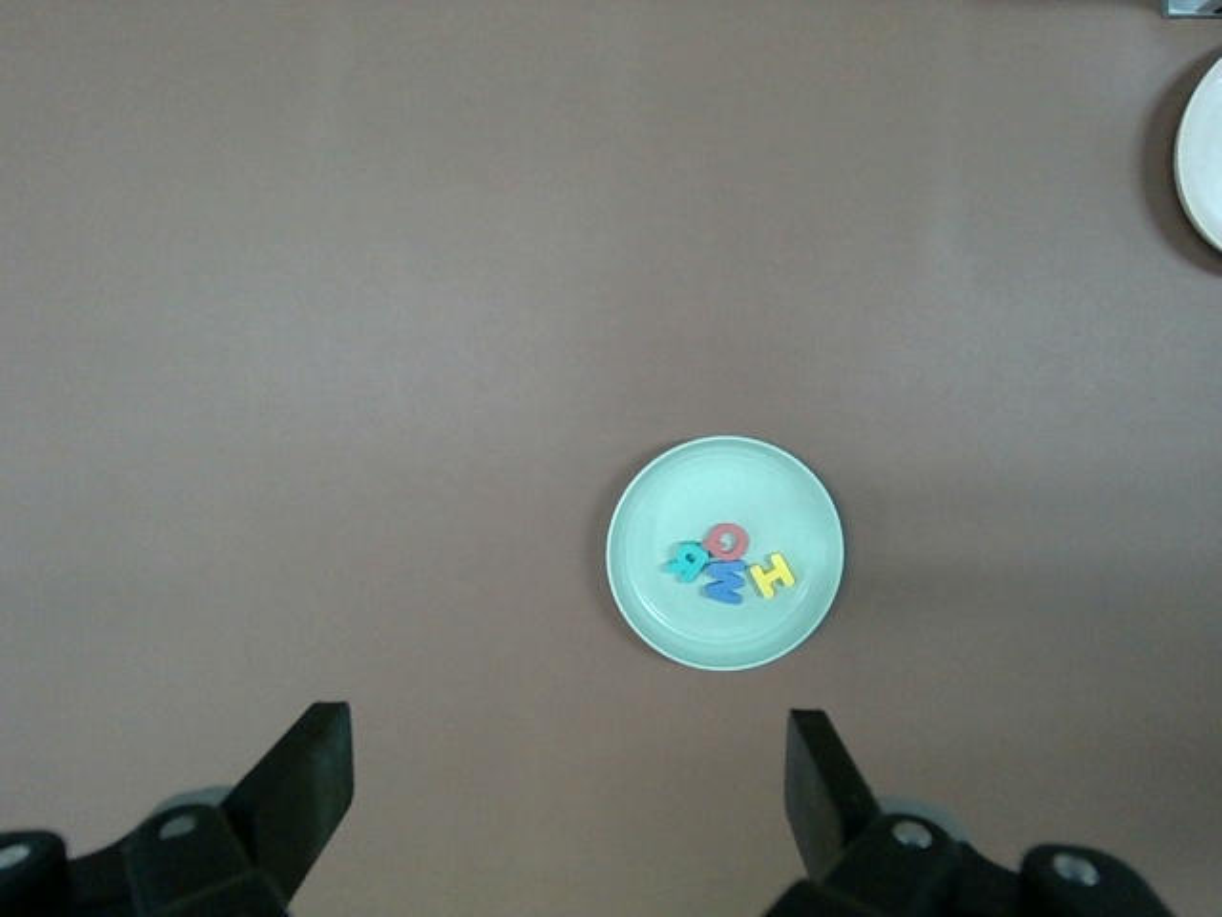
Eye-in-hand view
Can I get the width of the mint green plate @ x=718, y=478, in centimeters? 19.7 centimeters
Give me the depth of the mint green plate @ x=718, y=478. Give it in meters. 0.636 meters
